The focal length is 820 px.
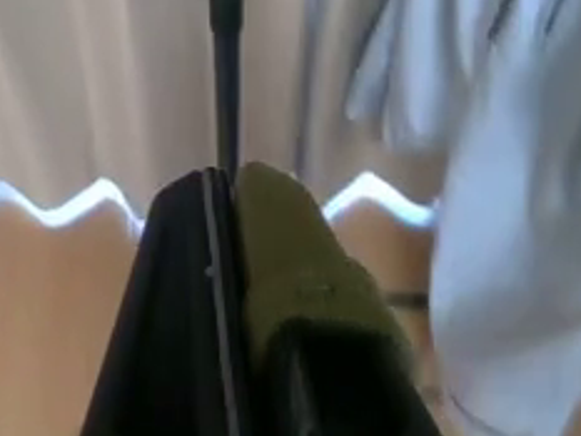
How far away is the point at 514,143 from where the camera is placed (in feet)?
2.399

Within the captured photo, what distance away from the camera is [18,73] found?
41.52 inches

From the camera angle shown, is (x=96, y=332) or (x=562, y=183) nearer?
(x=562, y=183)

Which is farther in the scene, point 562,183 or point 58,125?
point 58,125

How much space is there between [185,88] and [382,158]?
33.2 centimetres

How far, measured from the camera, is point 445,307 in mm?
904

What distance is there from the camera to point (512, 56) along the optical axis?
2.276 ft

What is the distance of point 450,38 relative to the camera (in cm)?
86.7

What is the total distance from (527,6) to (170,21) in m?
0.515

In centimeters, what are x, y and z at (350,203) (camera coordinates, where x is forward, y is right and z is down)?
(142.9, 9.4, -2.5)

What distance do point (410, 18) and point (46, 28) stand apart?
46.2 cm

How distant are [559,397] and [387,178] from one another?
23.98 inches

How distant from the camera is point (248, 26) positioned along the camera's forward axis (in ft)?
3.331

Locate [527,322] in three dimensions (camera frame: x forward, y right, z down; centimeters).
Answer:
(74.4, 20.1, 9.2)

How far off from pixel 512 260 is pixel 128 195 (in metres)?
0.798

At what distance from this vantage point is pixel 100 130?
1.279 metres

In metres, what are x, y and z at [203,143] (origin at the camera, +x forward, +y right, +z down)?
(1.312, -0.146, -0.121)

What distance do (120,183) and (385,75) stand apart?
0.533m

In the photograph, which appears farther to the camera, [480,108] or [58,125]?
[58,125]

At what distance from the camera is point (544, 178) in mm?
695

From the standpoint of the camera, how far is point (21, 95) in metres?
1.087
